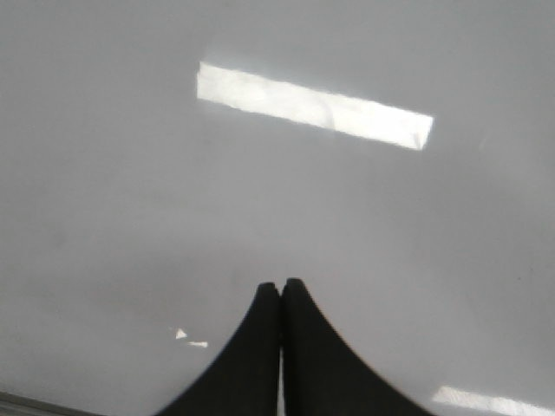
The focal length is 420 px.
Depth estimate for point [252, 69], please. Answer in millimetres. The camera is 211 mm from point [252, 69].
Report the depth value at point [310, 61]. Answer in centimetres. Its depth is about 21 cm.
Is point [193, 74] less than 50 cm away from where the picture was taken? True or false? True
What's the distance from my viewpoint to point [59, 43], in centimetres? 21 cm.
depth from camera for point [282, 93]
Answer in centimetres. Close to 21 cm.
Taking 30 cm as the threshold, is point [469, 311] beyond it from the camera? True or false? False
